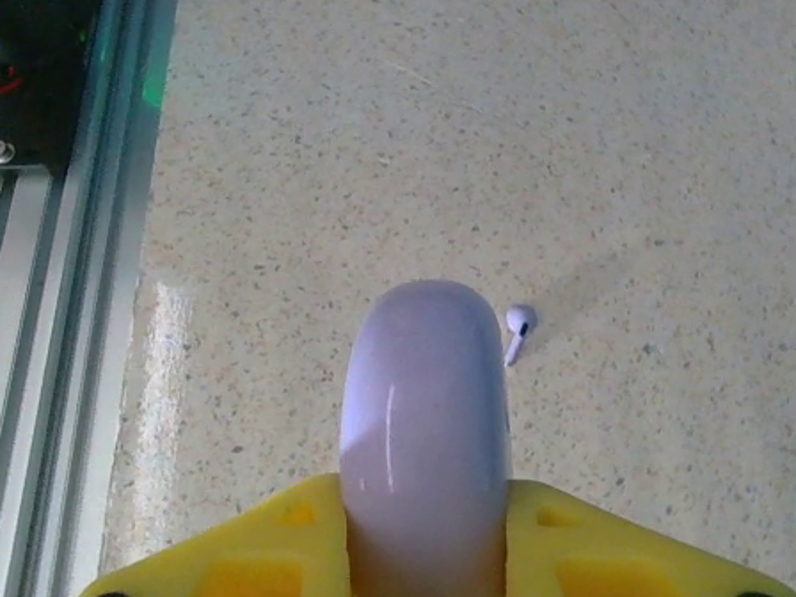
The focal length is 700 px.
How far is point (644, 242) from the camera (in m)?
0.40
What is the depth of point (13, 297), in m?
0.39
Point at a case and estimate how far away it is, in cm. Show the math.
Location: (423, 450)
Edges: (340, 462), (510, 462)
Size in pixels = 510 - 340 = 170 px
Physical size ≈ 2.0 cm
Depth = focal length * physical size / size in pixels = 700 * 2.0 / 170 = 8.2 cm
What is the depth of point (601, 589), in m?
0.07
